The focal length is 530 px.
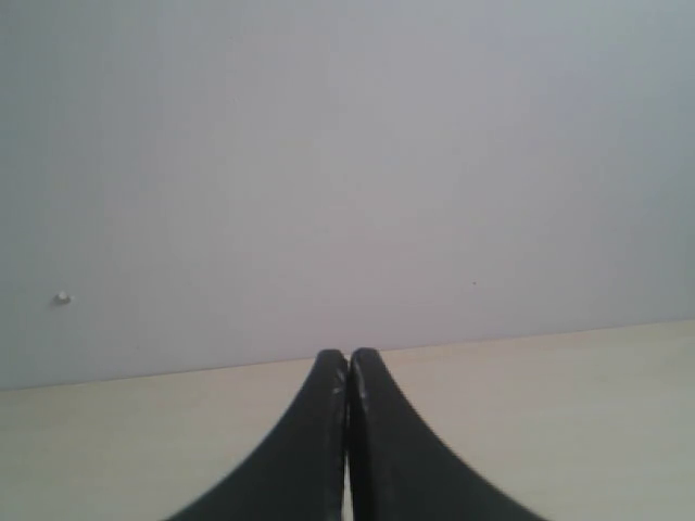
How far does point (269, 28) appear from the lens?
586 mm

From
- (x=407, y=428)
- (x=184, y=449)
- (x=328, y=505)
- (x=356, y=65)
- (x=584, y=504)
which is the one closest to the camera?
(x=328, y=505)

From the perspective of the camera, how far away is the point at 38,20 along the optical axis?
0.60m

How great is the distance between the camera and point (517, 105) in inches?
23.44

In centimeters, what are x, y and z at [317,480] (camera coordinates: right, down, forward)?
(-0.4, 3.0, 6.8)

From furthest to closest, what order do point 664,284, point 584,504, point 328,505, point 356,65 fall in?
point 664,284 > point 356,65 > point 584,504 > point 328,505

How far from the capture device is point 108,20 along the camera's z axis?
0.60 meters

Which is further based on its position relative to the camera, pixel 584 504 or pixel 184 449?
pixel 184 449

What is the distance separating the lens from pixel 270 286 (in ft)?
2.22

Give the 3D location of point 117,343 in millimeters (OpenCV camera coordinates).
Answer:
(-303, 138, 718)

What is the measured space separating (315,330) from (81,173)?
0.35m

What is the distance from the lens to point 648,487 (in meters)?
0.42

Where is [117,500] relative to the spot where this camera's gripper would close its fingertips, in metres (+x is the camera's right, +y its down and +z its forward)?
(-0.203, 0.201, 0.362)

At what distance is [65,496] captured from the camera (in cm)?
49.9

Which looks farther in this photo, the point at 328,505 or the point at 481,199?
the point at 481,199

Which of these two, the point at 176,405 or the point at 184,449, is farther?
the point at 176,405

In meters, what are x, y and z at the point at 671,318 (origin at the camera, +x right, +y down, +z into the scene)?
(0.399, 0.097, 0.662)

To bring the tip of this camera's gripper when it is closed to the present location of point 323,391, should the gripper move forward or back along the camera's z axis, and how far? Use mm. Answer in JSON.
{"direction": "back", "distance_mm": 26}

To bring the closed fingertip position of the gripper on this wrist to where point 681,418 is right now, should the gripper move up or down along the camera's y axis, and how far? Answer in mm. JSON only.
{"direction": "down", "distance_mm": 132}

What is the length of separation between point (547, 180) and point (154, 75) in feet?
1.52

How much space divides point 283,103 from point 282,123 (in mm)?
22

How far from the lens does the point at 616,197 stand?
620 millimetres

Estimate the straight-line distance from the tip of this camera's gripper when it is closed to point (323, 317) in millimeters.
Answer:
568

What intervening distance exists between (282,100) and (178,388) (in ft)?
1.23

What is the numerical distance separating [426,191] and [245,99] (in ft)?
0.77

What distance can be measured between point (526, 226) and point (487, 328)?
138mm

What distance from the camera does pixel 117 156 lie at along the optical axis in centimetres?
64.7
